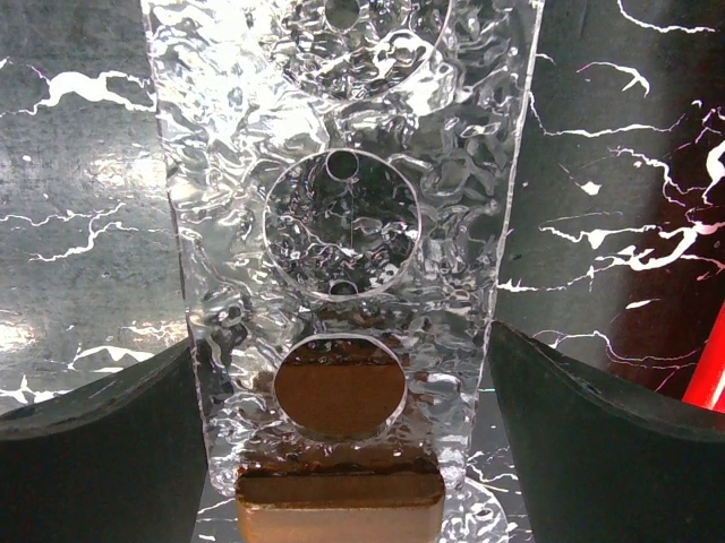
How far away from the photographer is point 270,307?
0.348 ft

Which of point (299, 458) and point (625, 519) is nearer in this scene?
point (625, 519)

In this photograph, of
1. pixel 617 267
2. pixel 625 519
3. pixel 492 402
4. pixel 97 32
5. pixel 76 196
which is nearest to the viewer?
pixel 625 519

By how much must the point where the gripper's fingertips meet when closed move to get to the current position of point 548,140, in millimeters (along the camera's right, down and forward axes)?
(68, -69, 11)

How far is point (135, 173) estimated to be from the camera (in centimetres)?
15.8

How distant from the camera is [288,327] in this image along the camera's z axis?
10.8 centimetres

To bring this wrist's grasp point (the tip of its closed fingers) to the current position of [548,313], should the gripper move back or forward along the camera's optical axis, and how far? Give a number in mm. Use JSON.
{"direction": "forward", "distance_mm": 40}

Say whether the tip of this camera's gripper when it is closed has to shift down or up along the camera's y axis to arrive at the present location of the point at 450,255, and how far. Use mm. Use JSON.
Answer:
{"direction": "up", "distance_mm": 24}

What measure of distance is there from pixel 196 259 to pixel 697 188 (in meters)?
0.18

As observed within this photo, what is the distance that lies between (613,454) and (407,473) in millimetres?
63

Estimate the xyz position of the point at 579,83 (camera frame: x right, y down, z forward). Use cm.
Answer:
(7.4, -6.7, 15.2)

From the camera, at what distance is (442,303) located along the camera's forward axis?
107 mm

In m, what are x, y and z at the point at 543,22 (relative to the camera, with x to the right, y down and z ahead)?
(0.058, -0.084, 0.144)

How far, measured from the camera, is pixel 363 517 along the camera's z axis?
0.12m

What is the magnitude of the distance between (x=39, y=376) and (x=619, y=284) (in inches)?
9.94

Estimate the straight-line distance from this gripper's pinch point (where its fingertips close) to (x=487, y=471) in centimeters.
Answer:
12.8

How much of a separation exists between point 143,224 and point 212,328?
81mm

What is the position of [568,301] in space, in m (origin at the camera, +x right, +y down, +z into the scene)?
(0.085, 0.011, 0.188)

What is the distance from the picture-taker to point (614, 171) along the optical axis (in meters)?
0.17

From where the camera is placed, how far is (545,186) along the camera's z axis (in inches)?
6.57

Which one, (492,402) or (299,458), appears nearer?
(299,458)

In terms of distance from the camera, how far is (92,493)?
0.233ft

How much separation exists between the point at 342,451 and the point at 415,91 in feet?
0.30

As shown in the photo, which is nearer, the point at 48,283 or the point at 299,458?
the point at 299,458

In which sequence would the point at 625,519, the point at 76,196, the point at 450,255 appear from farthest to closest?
the point at 76,196 → the point at 450,255 → the point at 625,519

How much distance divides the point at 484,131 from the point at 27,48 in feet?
0.49

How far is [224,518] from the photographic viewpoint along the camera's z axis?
0.23 meters
